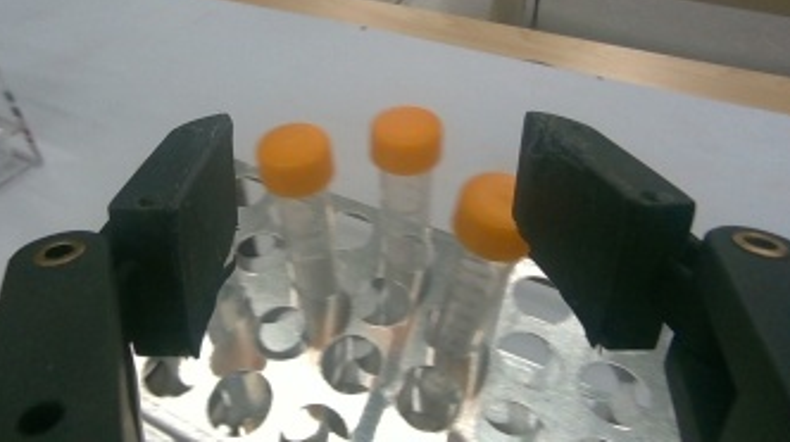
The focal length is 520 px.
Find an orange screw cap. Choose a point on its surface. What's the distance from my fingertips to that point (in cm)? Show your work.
Where the fingertips would meet: pixel (380, 187), depth ≈ 11.2 cm
Orange screw cap: pixel (486, 229), depth ≈ 11.9 cm
Forward = object depth − fingertip depth = 11.9 − 11.2 = 0.7 cm
Right of the fingertips ≈ 2.5 cm
Down from the fingertips ≈ 1.0 cm
Distance = √(forward² + right² + down²) = √(0.7² + 2.5² + 1.0²) = 2.8 cm
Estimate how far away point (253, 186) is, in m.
0.21
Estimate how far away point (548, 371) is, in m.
0.15
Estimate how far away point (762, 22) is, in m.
1.98
